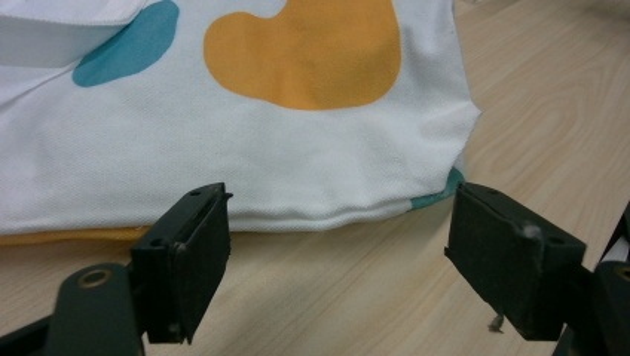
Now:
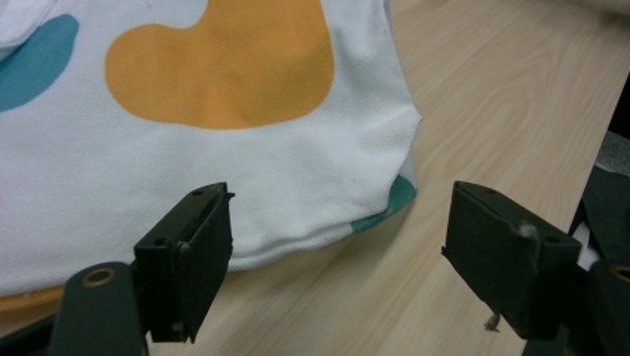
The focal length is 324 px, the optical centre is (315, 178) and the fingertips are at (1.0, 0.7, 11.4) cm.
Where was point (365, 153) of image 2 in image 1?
[426, 139]
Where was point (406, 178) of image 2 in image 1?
[457, 169]
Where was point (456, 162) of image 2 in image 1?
[503, 161]
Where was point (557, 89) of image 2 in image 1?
[607, 103]
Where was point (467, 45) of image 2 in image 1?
[518, 53]
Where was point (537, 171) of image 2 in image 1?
[582, 177]
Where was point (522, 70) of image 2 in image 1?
[572, 81]
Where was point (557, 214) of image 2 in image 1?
[601, 218]
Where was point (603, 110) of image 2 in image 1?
out of view
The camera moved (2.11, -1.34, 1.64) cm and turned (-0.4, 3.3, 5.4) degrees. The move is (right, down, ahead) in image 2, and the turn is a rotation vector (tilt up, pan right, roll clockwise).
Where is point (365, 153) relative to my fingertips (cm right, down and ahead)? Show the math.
Match in image 1: (426, 139)
Lens distortion: small
Corrected for the turn = (426, 139) rotated by (0.4, -3.3, -5.4) degrees = (401, 128)
Shift in x = 401 - 365 = 36 px
Pixels from centre = 401 - 315 = 86 px
Depth = (focal length * move right - pixels from centre * move ahead) / shift = (324 * 2.11 - 86 * 1.64) / 36 = (683.64 - 141.04) / 36 = 542.6 / 36 = 15.1 cm
Right of the camera = (x - centre x) * depth / focal length = (365 - 315) * 15.1 / 324 = 2.3 cm
Down from the camera = (y - centre y) * depth / focal length = (153 - 178) * 15.1 / 324 = -1.2 cm
From the fingertips = (right, down, depth) - fingertips = (2.3, -1.2, 15.1) - (1.0, 0.7, 11.4) = (1.3, -1.9, 3.7) cm
Would the fingertips close on that exact spot? no
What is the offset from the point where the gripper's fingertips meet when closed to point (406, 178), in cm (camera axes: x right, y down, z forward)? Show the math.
Match in image 1: (457, 169)
Lens distortion: small
Corrected for the turn = (457, 169) rotated by (0.4, -3.3, -5.4) degrees = (434, 155)
Shift in x = 434 - 406 = 28 px
Pixels from centre = 434 - 315 = 119 px
Depth = (focal length * move right - pixels from centre * move ahead) / shift = (324 * 2.11 - 119 * 1.64) / 28 = (683.64 - 195.16) / 28 = 488.48 / 28 = 17.4 cm
Right of the camera = (x - centre x) * depth / focal length = (406 - 315) * 17.4 / 324 = 4.9 cm
Down from the camera = (y - centre y) * depth / focal length = (178 - 178) * 17.4 / 324 = 0.0 cm
From the fingertips = (right, down, depth) - fingertips = (4.9, 0.0, 17.4) - (1.0, 0.7, 11.4) = (3.9, -0.7, 6.0) cm
Would the fingertips close on that exact spot? no
